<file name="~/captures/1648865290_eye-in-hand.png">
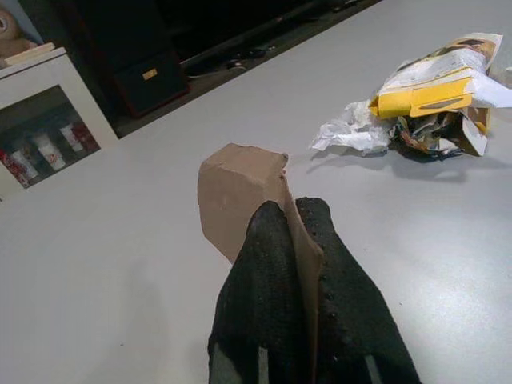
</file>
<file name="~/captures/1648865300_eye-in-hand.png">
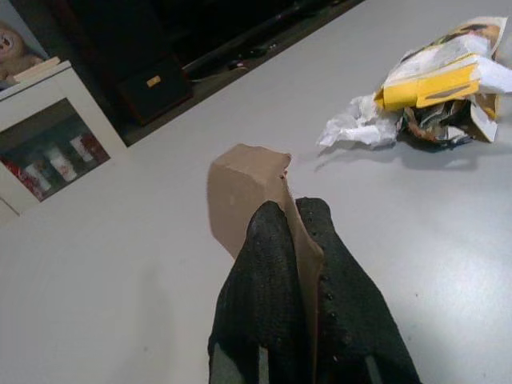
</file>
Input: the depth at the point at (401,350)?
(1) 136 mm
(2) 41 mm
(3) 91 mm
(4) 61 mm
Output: 4
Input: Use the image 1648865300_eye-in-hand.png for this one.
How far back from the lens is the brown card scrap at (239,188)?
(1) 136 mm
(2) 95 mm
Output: 1
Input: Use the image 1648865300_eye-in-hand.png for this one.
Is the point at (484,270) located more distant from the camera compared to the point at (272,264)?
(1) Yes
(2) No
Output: 1
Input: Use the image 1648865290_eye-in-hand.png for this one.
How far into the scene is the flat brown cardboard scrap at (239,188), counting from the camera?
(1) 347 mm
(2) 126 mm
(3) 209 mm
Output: 2
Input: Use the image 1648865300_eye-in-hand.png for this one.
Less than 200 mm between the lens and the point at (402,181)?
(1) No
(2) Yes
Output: 1
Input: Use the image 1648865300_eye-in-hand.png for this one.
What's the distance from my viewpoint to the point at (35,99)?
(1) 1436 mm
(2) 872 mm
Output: 2
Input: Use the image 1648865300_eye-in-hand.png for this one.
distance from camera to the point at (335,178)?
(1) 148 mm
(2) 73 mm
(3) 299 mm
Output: 3
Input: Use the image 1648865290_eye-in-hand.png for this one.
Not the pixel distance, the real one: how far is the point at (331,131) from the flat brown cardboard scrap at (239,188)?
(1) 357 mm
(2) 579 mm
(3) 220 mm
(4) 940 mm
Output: 3
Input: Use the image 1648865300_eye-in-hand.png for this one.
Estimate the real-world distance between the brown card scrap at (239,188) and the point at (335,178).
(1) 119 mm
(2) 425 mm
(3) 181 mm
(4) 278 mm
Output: 3
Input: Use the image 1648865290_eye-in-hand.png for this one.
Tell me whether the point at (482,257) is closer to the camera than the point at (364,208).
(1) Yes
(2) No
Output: 1
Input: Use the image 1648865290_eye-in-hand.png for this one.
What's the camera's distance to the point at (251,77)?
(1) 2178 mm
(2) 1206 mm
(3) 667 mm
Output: 3
